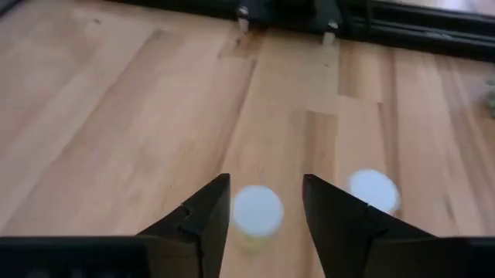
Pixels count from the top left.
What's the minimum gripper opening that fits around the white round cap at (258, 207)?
Approximately 2.5cm
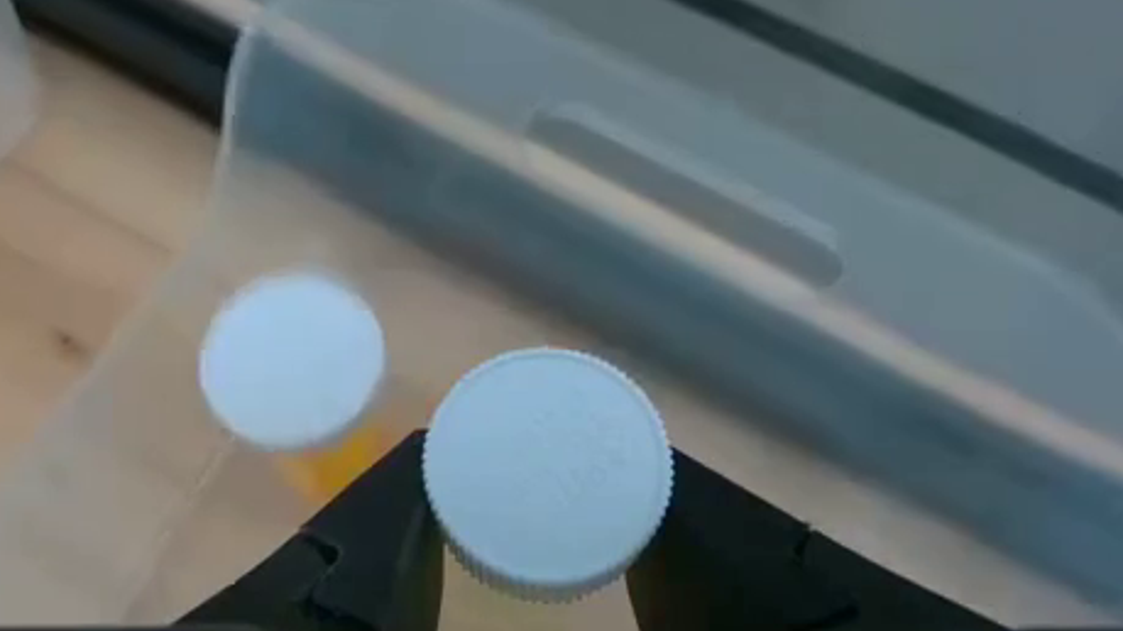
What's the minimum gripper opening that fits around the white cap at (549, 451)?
Approximately 2.6cm
